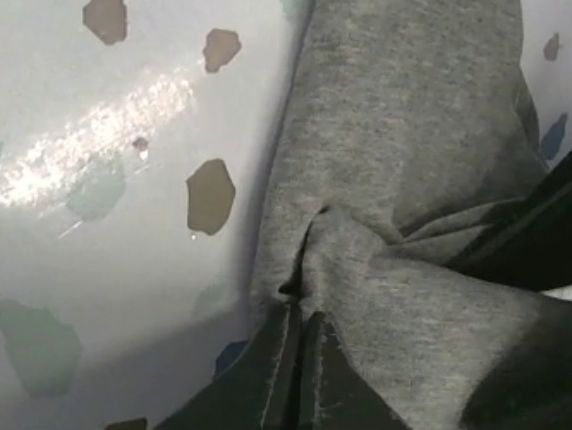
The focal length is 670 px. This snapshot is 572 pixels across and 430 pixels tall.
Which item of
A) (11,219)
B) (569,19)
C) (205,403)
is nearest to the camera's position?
(205,403)

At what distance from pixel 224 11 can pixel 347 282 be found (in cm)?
6.4

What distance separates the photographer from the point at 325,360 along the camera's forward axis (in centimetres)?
10.9

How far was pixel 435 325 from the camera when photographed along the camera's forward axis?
152 mm

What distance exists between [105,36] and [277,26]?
39 mm

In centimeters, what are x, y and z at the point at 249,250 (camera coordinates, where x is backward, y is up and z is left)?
(-15.4, -0.8, 0.8)

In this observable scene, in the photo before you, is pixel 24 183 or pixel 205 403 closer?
pixel 205 403

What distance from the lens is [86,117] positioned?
126 mm

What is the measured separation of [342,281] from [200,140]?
44 mm

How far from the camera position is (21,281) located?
12.5 centimetres

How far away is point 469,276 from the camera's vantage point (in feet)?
0.568

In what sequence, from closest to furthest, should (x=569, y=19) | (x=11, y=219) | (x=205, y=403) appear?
1. (x=205, y=403)
2. (x=11, y=219)
3. (x=569, y=19)

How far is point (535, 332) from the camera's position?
0.161 m

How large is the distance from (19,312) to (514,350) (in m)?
0.110

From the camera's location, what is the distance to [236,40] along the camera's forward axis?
141mm

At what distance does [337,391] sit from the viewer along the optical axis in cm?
9.6

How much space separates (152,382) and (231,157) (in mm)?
51

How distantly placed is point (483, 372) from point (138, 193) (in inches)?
3.51

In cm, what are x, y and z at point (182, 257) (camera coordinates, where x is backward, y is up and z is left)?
(-14.4, -0.9, 2.1)

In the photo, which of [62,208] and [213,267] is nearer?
[62,208]

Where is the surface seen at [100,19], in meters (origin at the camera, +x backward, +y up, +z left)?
(-0.124, 0.035, 0.033)

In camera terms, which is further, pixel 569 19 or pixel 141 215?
pixel 569 19

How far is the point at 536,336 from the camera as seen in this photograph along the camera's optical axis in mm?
161
